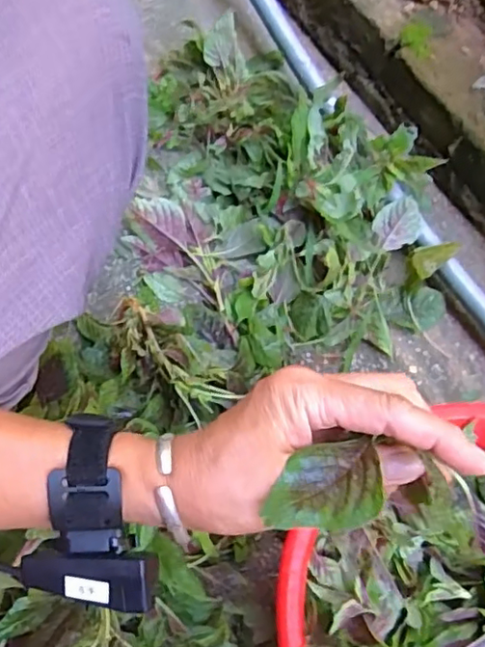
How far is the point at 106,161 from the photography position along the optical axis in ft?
1.09

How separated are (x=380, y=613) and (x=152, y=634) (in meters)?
0.19

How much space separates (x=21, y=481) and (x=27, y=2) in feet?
0.75

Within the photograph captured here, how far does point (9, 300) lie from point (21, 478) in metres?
0.10

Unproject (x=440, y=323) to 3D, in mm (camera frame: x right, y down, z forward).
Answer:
(218, 6, 734)

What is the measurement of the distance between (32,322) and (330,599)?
0.35m

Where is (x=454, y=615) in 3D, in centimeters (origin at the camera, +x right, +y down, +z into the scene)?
(17.5, 25.0, 51.9)

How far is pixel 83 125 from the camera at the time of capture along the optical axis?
0.31 meters

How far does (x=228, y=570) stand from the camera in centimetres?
52.2

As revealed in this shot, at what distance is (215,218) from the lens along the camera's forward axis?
0.72 metres

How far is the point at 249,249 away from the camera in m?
0.72

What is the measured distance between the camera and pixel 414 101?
77.3 centimetres

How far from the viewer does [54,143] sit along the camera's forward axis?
303mm

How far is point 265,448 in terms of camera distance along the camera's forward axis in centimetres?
27.6

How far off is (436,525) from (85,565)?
356 mm

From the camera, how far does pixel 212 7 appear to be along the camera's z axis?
0.88 metres

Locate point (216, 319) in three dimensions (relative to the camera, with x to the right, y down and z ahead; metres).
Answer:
(-0.034, 0.000, 0.679)

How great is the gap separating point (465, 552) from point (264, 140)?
47.5cm
